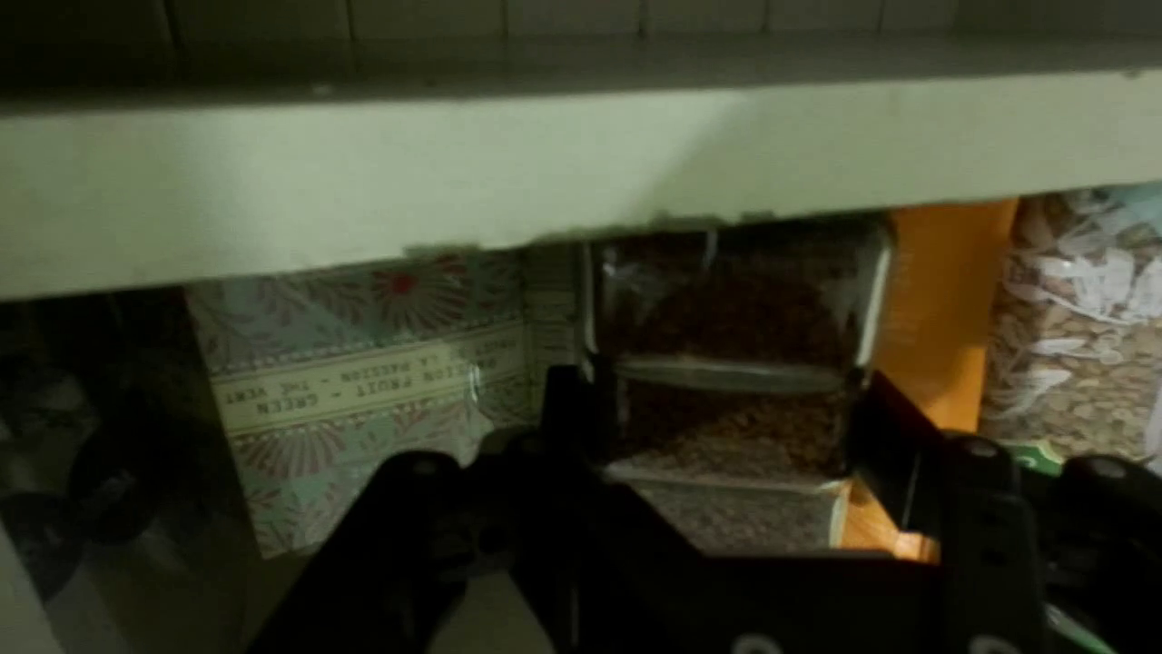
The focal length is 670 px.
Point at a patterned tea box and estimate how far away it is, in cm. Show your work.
Location: (363, 391)
Edge pixels: (221, 422), (531, 378)
Apparent size = √((531 − 221)² + (422 − 378)²) = 313 px
True size ≈ 7.2 cm
Depth = focal length × true size / apparent size = 670 × 7.2 / 313 = 15.4 cm
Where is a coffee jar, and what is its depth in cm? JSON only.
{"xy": [726, 319], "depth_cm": 12.0}
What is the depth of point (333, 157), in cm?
8.2
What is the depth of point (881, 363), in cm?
16.8
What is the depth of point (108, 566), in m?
0.154
